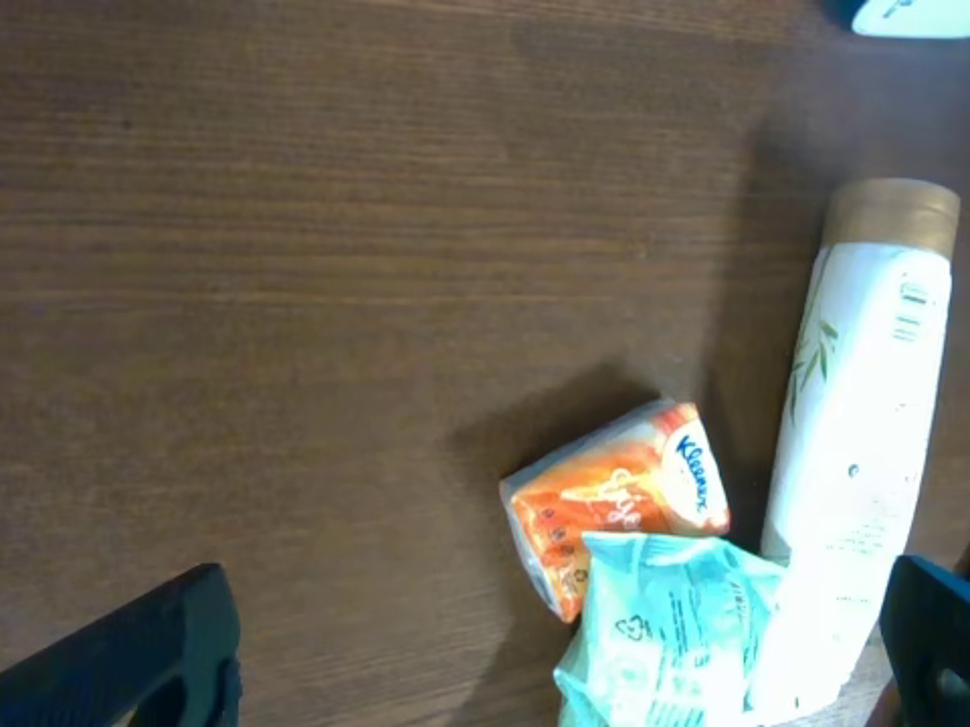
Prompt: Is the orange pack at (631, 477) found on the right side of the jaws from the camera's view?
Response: yes

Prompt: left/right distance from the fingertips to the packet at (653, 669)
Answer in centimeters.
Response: 3.0 centimeters right

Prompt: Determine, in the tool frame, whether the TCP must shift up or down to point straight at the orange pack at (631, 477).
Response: down

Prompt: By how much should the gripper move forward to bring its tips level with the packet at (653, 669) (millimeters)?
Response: 77 millimeters

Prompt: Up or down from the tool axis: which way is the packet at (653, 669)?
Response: down

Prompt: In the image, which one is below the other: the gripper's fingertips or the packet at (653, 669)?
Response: the packet at (653, 669)

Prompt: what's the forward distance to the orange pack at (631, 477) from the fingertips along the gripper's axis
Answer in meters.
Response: 0.115 meters

